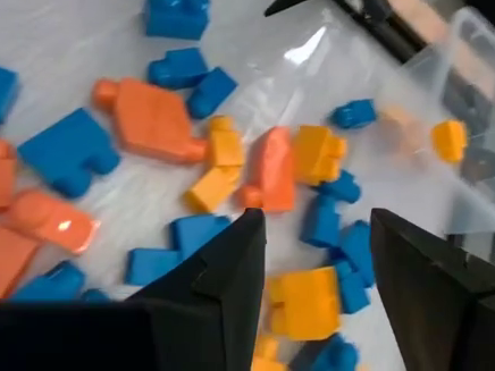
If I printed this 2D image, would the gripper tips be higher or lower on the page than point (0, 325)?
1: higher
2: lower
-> 1
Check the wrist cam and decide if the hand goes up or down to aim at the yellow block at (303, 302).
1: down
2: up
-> 1
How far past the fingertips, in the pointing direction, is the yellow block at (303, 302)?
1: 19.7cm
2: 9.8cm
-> 1
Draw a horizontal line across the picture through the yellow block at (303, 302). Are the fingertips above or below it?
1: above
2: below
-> 1
